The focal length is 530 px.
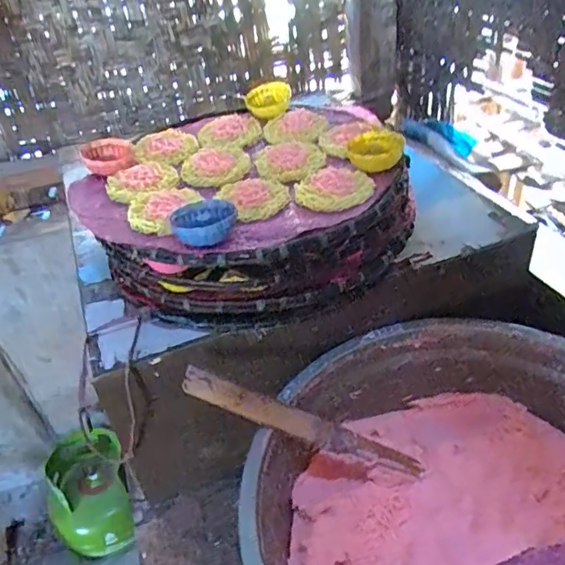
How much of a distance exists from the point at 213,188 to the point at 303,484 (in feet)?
1.095

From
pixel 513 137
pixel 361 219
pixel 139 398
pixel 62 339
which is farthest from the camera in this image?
pixel 62 339

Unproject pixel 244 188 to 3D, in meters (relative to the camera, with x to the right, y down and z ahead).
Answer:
(-0.039, -0.098, 0.552)

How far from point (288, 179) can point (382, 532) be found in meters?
0.364

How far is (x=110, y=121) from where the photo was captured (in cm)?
122.0

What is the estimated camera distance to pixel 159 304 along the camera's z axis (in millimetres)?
534

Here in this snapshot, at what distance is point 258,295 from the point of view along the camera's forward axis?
50.3 cm

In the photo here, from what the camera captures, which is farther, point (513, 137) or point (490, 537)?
point (513, 137)

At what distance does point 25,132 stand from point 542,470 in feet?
3.902

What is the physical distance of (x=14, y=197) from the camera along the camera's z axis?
1176mm

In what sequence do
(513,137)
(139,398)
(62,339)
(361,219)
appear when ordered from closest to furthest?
(361,219), (139,398), (513,137), (62,339)

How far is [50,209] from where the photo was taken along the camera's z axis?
1.219 metres

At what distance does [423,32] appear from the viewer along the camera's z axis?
1.087m

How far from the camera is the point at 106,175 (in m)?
0.608

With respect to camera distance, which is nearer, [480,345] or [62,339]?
[480,345]

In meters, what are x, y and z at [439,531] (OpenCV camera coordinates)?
(0.149, 0.237, 0.505)

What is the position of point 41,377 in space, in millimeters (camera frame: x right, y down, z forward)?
(-613, 241, 1348)

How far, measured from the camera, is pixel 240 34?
1131mm

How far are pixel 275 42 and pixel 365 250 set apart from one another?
82.5 cm

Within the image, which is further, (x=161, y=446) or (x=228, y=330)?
(x=161, y=446)

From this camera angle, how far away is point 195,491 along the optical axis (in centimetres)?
64.6

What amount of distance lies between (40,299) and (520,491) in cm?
107.2

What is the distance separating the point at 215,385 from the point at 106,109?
889mm
